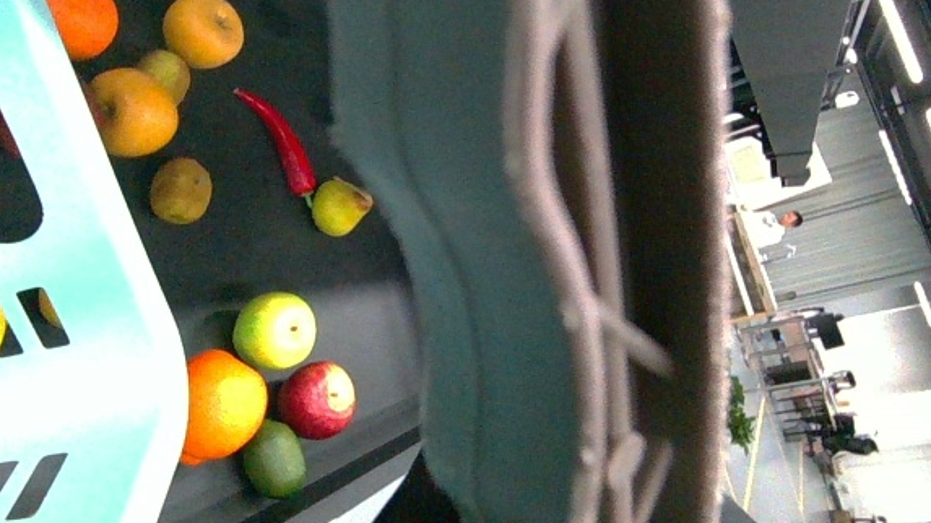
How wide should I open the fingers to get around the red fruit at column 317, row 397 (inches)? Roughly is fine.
3 in.
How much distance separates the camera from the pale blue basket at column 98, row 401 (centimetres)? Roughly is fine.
23 cm.
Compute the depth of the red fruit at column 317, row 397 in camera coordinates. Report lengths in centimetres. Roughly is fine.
65 cm.
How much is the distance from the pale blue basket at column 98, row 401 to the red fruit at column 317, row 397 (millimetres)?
443 mm.
